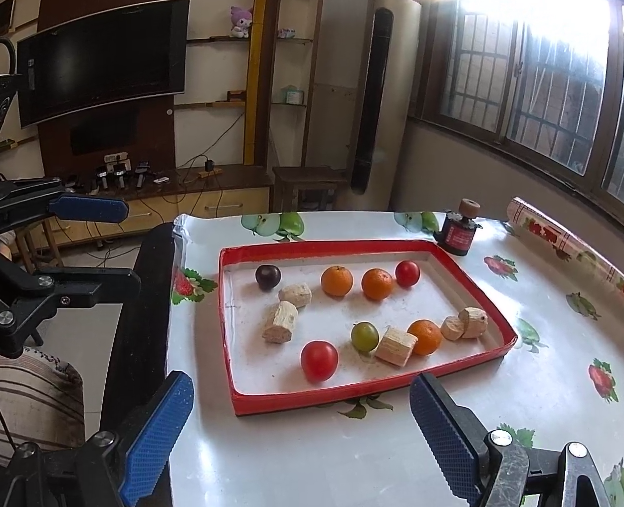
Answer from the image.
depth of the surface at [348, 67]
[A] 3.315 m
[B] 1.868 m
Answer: [B]
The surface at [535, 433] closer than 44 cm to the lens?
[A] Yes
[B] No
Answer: [A]
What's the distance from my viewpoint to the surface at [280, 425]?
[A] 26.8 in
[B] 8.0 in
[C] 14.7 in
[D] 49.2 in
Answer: [B]
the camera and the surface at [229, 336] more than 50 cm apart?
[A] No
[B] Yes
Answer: [A]
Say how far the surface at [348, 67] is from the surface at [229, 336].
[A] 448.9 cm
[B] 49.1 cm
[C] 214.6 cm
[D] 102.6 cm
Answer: [C]
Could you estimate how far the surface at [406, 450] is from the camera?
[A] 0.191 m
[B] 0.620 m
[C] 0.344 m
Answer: [A]
